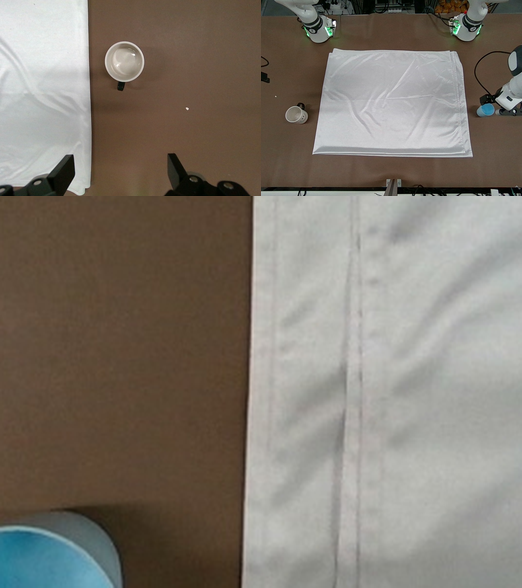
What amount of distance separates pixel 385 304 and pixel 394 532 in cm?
10.3

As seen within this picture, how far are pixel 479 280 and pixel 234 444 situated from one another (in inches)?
5.12

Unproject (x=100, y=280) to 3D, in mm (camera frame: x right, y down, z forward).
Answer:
(-72, -49, 340)

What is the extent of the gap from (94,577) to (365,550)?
12.7 cm

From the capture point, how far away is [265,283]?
0.345m

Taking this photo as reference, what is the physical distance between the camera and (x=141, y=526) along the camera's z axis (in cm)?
34.5

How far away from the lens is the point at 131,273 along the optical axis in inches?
13.41

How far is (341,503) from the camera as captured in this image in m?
0.349

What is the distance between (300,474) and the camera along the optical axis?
1.143 ft

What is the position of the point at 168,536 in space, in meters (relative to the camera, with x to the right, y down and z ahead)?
(-0.043, 0.067, 0.346)

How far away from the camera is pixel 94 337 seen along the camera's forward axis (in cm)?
34.1

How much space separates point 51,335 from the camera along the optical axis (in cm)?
33.9

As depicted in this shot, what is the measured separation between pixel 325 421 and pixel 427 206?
0.102 metres

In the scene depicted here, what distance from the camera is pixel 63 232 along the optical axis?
13.30 inches

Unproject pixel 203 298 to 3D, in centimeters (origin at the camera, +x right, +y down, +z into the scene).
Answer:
(-2.6, -4.1, 34.4)

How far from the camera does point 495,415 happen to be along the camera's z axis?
0.354m

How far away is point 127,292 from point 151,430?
0.205ft

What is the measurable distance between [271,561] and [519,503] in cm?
11.8
